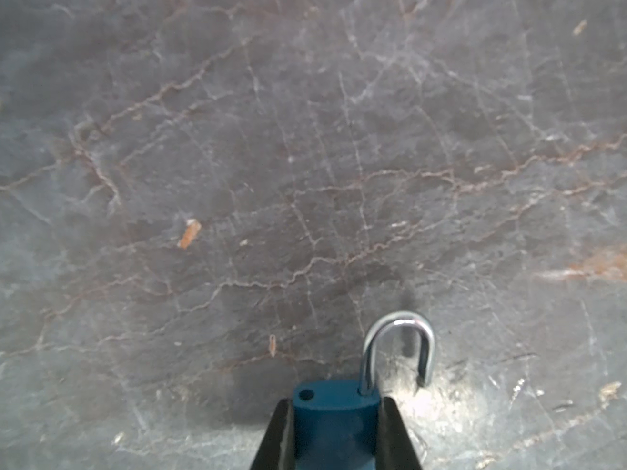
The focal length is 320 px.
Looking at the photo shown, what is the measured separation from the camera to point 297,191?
9.2cm

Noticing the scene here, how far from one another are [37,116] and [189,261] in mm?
53

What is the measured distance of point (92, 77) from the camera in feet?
0.29

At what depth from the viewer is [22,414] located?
0.10 metres

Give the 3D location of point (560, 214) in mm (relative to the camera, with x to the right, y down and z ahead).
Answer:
(74, -6, 91)

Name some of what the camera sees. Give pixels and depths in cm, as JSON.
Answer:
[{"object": "small blue metal padlock", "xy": [335, 436], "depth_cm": 8.8}]

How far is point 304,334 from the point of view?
0.10 metres

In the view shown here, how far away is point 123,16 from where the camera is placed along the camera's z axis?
0.09m

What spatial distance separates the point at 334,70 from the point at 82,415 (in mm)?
123

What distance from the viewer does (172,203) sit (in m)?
0.09

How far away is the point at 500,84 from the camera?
0.09 meters

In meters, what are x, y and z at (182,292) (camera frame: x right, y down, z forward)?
(-0.039, 0.016, 0.096)

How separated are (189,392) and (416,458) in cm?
6.9

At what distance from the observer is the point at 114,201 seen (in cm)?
9.3

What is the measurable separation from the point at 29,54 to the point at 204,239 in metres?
0.06
